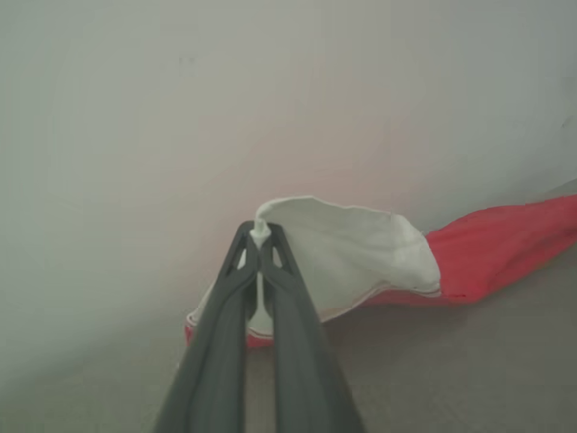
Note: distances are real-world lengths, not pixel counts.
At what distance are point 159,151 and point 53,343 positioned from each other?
0.36 m

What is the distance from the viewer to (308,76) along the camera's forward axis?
39.1 centimetres

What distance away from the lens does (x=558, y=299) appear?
0.883 feet

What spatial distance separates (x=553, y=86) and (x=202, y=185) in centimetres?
65.0

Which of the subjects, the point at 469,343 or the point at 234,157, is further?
the point at 234,157

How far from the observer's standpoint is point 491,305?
275 mm

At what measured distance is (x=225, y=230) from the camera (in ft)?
1.47

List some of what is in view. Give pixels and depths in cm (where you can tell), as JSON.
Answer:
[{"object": "white sleeve", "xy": [347, 252]}, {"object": "plain pale wall", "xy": [71, 121], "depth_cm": 33.0}]

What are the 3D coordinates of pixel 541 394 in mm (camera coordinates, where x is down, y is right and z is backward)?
(122, 173, -202)

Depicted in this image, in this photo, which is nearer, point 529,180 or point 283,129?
point 283,129

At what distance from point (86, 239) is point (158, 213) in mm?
105

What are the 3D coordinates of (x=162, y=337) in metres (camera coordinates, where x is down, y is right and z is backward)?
(0.133, -0.138, -0.319)

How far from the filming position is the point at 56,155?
340mm

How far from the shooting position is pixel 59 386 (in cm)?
28.0

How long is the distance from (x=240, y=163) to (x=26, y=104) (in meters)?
0.26

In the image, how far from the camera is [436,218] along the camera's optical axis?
0.57 m

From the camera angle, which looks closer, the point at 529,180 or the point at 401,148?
the point at 401,148

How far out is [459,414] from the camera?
20.1 centimetres
